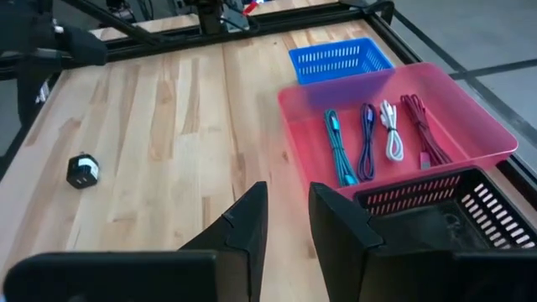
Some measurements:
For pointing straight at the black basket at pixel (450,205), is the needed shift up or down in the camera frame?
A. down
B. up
A
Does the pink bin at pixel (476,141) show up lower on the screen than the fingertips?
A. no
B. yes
A
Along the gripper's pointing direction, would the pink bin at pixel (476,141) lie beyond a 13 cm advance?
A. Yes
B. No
A
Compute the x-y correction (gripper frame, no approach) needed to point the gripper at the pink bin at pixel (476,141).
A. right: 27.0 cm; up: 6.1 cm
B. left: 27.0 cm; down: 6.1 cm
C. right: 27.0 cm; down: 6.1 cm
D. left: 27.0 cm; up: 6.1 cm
C
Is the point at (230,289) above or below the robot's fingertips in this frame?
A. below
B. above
A
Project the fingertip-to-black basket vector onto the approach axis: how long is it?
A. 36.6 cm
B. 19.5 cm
B
